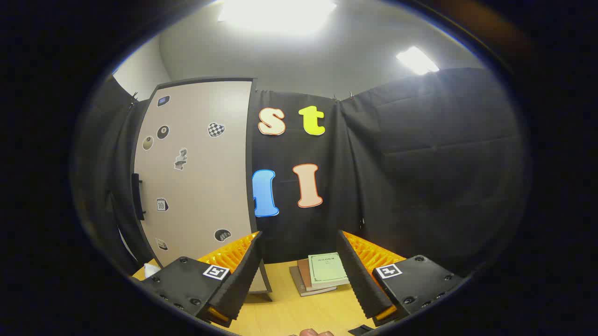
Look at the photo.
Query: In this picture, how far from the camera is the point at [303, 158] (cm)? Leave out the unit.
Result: 96.7
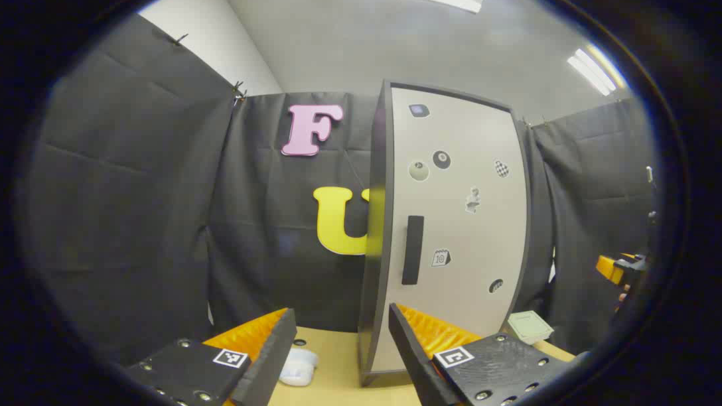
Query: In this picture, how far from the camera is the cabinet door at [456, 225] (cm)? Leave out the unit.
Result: 37.4
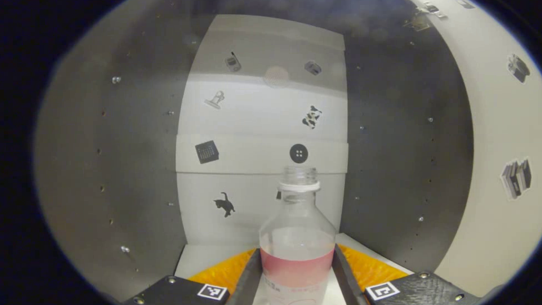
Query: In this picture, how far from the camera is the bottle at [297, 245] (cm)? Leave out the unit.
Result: 9.8
